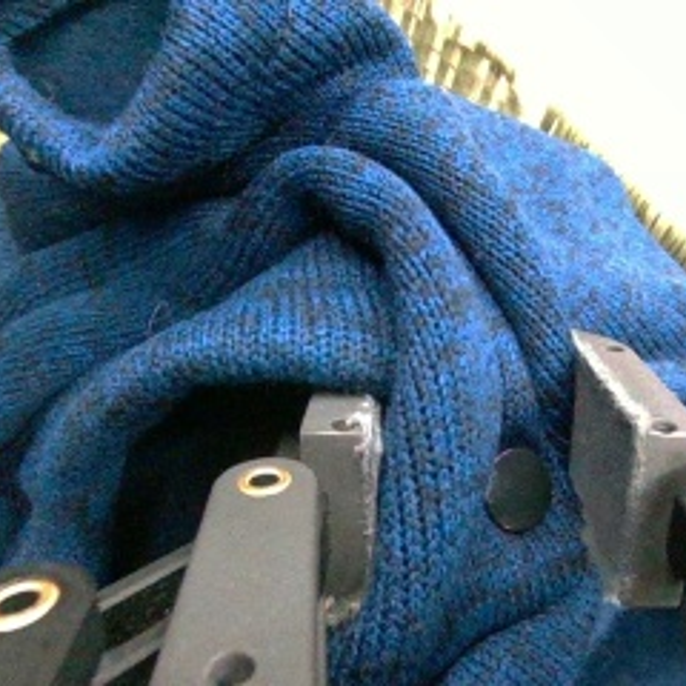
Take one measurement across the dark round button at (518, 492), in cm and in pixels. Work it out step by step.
Physical span ~ 1.2 cm
Opposite edges: (518, 450), (518, 533)
Apparent span = 533 - 450 = 83 px
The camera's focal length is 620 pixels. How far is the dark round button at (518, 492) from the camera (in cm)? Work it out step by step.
Distance = focal length * physical span / apparent span = 620 * 1.2 / 83 = 9.0 cm
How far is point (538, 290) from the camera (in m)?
0.094
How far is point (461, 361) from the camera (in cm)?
8.2
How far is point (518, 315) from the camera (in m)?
0.094
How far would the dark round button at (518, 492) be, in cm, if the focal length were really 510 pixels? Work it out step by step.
Distance = focal length * physical span / apparent span = 510 * 1.2 / 83 = 7.4 cm
